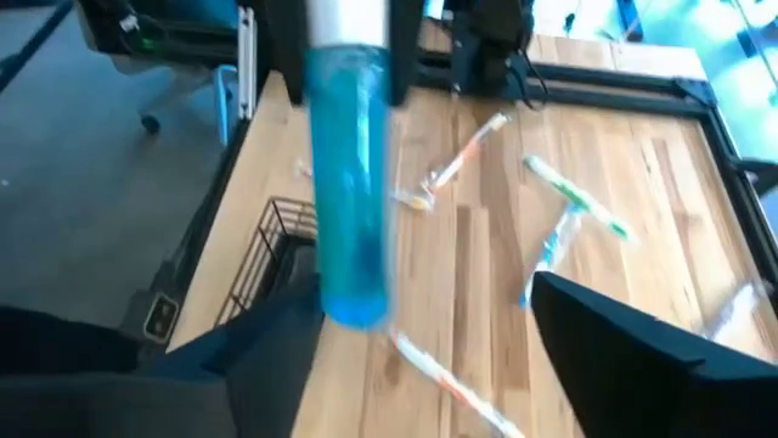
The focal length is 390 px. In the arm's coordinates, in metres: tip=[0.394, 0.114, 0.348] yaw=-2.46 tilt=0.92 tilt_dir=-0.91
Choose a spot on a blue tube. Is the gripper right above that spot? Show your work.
Blue tube: pixel (347, 74)
Spot straight below the gripper: (401, 416)
Offset right in the picture ~ -0.024 m
Offset up in the picture ~ 0.037 m
Picture right, in the arm's axes = (cos(yaw), sin(yaw)) = (cos(-2.46), sin(-2.46)) = (-0.777, -0.630)
Picture up, in the arm's axes = (-sin(yaw), cos(yaw)) = (0.630, -0.777)
Move = offset right * picture right + offset up * picture up = -0.024 * (-0.777, -0.630) + 0.037 * (0.630, -0.777) = (0.042, -0.014) m
New position = tip + move = (0.394, 0.114) + (0.042, -0.014) = (0.436, 0.100) m
Length of the move = sqrt(0.042**2 + (-0.014)**2) = 0.044 m
Lined up (within 0.02 m)? 0.044 >= 0.02, so no
